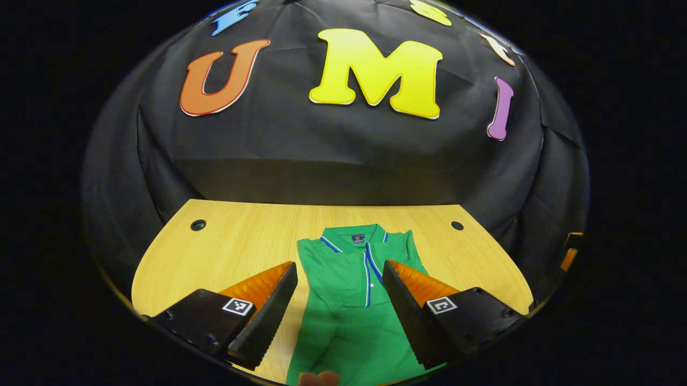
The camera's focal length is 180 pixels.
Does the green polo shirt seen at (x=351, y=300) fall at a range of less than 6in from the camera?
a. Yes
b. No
b.
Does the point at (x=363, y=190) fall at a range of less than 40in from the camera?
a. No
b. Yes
b.
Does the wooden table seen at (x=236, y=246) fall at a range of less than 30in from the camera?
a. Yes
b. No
a.
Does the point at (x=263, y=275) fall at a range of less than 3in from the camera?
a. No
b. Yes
a.
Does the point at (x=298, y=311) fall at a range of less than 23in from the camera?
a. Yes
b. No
a.
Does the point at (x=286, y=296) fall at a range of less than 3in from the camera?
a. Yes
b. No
b.
